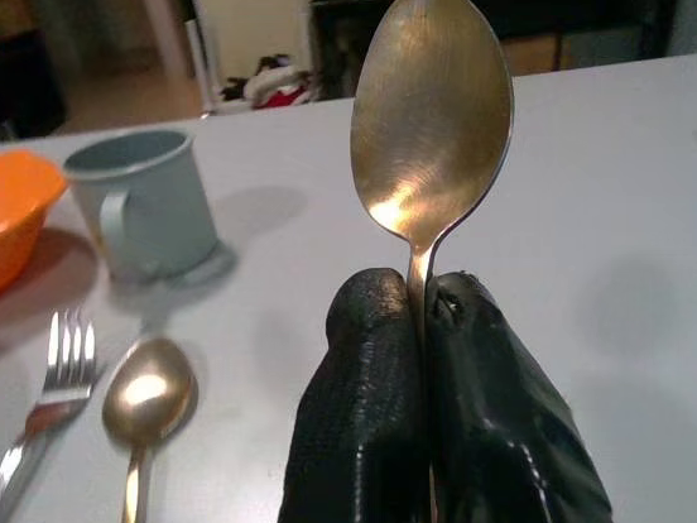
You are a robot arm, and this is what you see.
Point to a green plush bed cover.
I can't spot any green plush bed cover.
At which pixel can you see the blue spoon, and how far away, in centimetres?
I don't see the blue spoon anywhere in the frame.
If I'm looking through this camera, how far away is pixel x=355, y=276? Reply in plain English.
About 10.6cm.
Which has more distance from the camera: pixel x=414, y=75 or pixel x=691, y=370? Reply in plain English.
Probably pixel x=691, y=370.
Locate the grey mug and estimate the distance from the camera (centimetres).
x=142, y=200, 30.6cm
